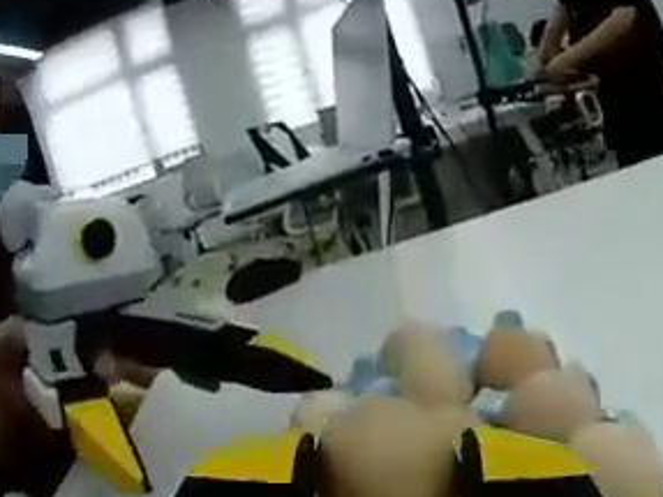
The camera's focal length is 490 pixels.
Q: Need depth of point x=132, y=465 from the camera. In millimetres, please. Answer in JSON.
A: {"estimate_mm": 167}
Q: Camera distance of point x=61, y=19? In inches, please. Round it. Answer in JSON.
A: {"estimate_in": 151}
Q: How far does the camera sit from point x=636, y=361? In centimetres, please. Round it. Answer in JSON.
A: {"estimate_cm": 25}
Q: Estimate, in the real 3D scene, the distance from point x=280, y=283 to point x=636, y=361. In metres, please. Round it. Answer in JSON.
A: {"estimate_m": 0.44}
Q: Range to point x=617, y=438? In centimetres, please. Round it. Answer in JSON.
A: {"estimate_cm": 14}
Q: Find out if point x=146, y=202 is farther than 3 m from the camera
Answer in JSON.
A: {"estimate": true}
